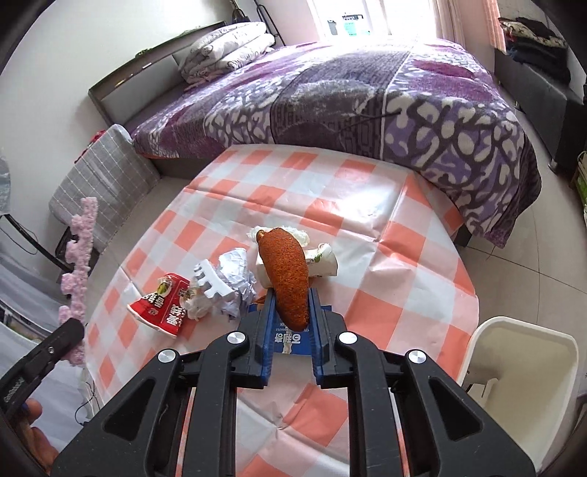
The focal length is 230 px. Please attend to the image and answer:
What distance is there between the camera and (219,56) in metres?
1.12

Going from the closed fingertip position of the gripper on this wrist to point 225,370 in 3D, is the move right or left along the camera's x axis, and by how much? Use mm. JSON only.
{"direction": "left", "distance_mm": 22}

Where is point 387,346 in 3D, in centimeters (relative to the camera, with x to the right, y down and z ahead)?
(9.4, 10.7, 19.5)

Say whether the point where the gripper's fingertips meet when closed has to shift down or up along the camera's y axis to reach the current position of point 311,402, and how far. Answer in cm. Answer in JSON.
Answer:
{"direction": "down", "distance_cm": 12.8}

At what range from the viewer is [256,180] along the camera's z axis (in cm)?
40.5

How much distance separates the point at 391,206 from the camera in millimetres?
294

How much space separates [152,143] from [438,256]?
1231 mm

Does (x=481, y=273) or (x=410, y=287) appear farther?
(x=481, y=273)

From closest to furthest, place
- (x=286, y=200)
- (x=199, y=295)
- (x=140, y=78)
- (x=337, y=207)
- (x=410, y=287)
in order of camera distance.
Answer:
(x=410, y=287), (x=199, y=295), (x=337, y=207), (x=286, y=200), (x=140, y=78)

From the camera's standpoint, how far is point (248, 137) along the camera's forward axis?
21.52 inches

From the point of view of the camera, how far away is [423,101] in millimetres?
286

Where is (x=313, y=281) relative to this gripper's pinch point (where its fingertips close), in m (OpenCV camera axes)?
(0.023, 0.012, 0.135)

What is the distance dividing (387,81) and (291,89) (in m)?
0.23

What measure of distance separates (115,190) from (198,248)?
1.19 meters

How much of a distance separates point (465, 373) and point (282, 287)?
0.21 meters

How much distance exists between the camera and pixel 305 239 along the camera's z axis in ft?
0.89

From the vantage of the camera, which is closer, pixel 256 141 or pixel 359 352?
pixel 359 352

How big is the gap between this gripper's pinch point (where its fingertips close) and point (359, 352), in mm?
64

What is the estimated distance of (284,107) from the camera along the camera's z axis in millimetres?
440

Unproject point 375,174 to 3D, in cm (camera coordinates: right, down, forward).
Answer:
(13.2, -10.6, 34.1)

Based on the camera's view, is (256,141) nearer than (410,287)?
No

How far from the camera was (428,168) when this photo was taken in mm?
328

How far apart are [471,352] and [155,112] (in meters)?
2.06

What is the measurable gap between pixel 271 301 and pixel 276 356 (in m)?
0.15

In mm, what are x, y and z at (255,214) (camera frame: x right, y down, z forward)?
(-60, -40, 352)

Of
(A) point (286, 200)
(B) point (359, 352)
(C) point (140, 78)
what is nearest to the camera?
(B) point (359, 352)

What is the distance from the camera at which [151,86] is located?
119.4 cm
